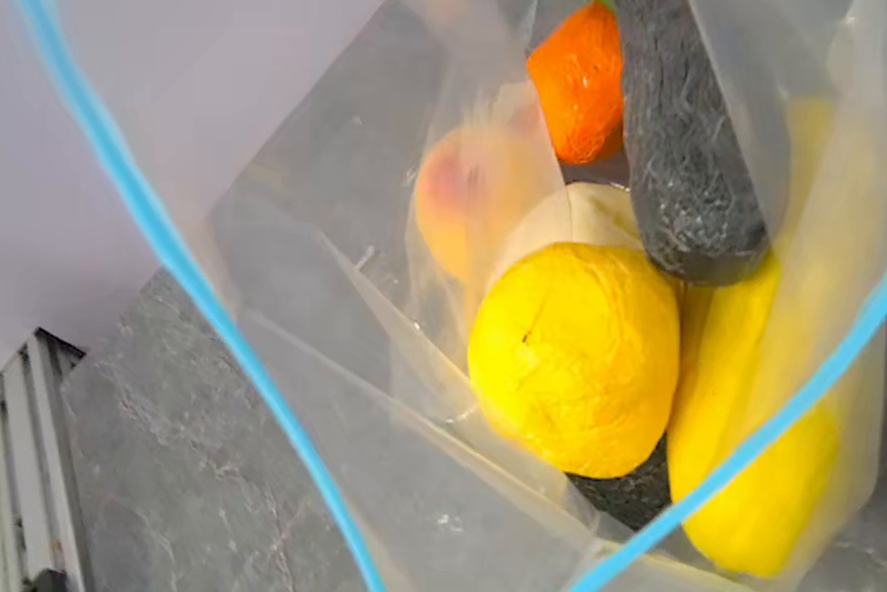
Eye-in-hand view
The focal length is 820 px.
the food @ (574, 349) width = 4.8 cm
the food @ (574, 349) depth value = 18.0 cm
